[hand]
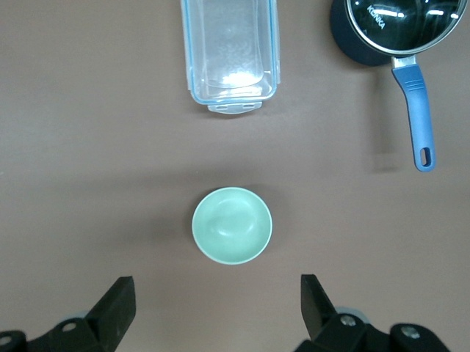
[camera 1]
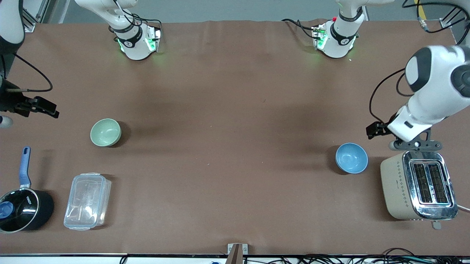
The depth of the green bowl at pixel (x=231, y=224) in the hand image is 52.0 cm.
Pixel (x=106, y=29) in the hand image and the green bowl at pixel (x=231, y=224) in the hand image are 40.1 cm apart.
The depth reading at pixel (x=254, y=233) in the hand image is 51.6 cm.
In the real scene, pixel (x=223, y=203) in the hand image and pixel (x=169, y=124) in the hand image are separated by 16.9 cm, point to point.
